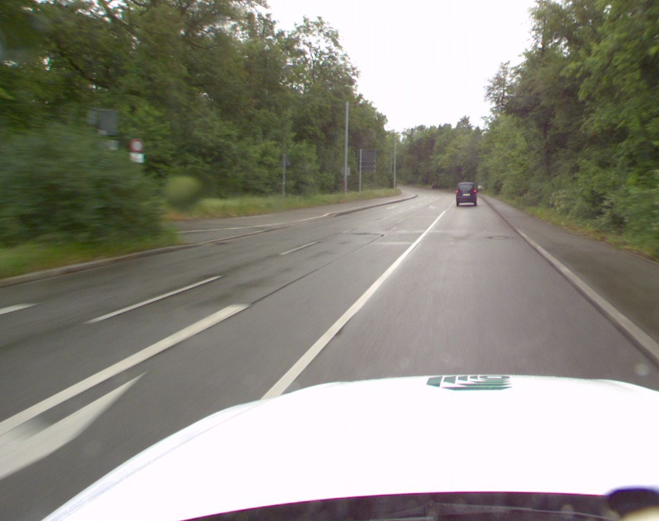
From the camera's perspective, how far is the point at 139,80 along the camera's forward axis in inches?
1112

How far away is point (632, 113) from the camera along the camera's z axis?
39.7ft

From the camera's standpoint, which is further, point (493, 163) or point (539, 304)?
point (493, 163)

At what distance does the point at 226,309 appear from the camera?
7242 mm

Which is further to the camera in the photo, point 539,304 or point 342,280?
point 342,280

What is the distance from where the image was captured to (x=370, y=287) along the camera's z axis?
8.20 metres

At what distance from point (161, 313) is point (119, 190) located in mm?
6421

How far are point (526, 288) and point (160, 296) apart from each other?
5.38 m

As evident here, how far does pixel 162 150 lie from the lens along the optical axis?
87.0ft

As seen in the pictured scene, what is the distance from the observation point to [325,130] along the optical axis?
4970 centimetres

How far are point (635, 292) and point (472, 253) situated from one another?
18.0 feet

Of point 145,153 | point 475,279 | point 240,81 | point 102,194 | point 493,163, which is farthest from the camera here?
point 493,163

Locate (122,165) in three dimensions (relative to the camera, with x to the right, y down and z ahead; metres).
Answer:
(-4.26, -2.09, 12.28)

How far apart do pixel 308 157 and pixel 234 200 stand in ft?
43.5

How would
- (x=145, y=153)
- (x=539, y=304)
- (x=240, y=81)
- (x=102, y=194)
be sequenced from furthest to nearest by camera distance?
(x=240, y=81)
(x=145, y=153)
(x=102, y=194)
(x=539, y=304)

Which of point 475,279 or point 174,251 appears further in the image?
point 174,251

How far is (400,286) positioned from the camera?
8.25 meters

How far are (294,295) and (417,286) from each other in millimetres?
1815

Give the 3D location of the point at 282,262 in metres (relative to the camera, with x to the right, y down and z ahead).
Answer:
(-0.89, 0.01, 11.57)

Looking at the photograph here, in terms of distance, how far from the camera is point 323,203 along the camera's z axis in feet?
123

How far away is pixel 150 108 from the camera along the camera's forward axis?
26396 millimetres

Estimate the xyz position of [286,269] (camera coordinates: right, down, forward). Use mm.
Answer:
(-729, 149, 10511)

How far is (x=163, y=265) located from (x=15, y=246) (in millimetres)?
2550
